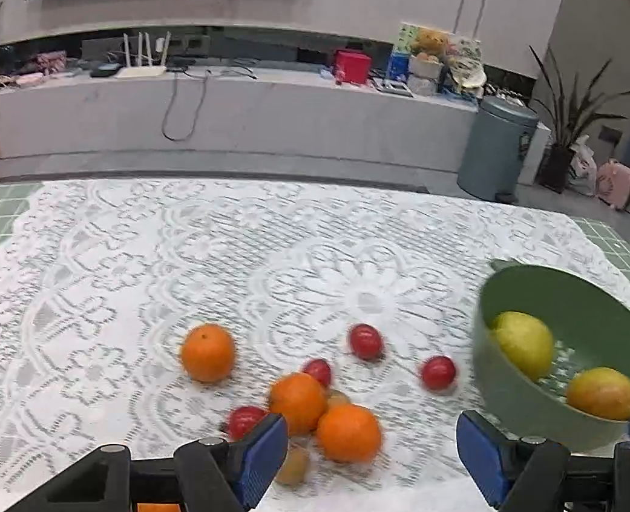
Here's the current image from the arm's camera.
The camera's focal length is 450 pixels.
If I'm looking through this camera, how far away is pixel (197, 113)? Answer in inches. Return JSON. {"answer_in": 66.6}
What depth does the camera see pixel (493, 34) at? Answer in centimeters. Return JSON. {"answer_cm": 182.0}
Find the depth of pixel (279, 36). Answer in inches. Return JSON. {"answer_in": 72.0}
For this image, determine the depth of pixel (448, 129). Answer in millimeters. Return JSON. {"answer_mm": 1822}
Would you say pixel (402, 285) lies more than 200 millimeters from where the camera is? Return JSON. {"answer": true}
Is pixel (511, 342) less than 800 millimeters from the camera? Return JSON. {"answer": true}
